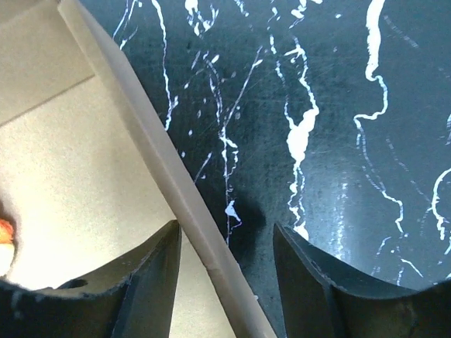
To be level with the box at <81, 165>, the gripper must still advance 27 mm.
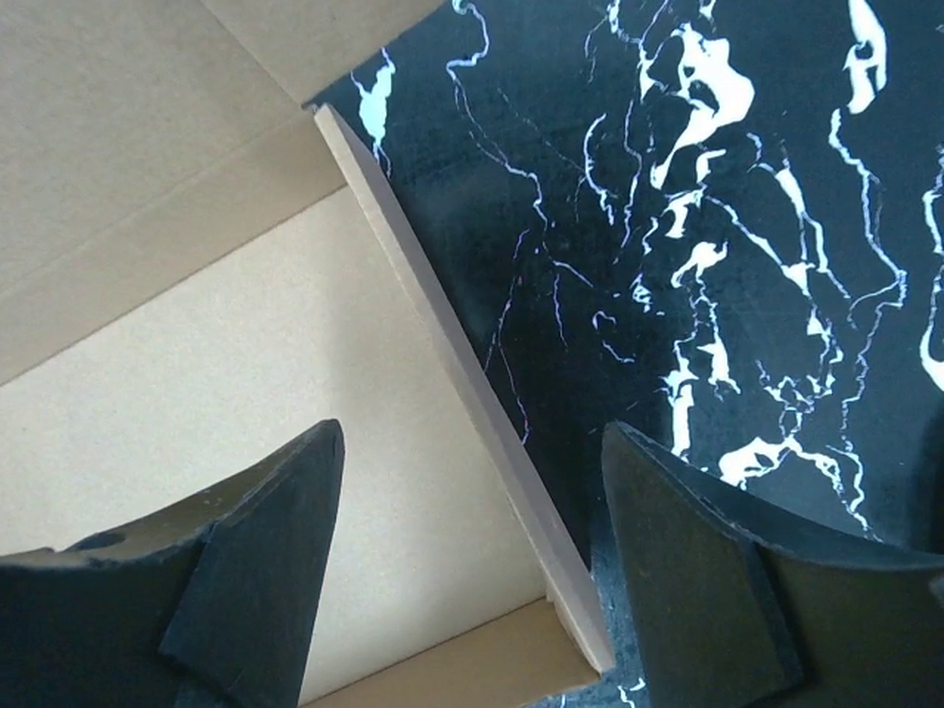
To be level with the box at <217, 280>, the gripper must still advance 91 mm.
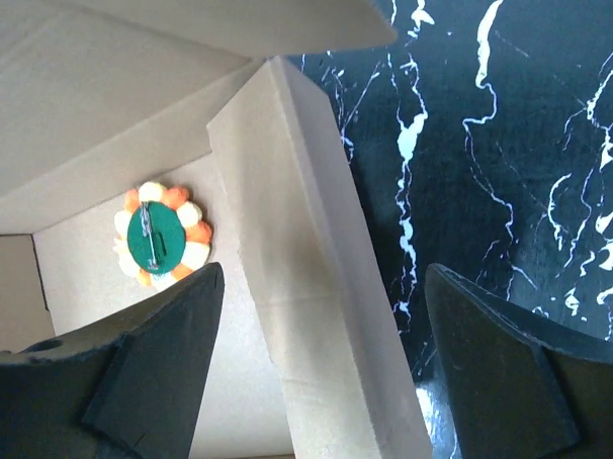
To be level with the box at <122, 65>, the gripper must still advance 39 mm.
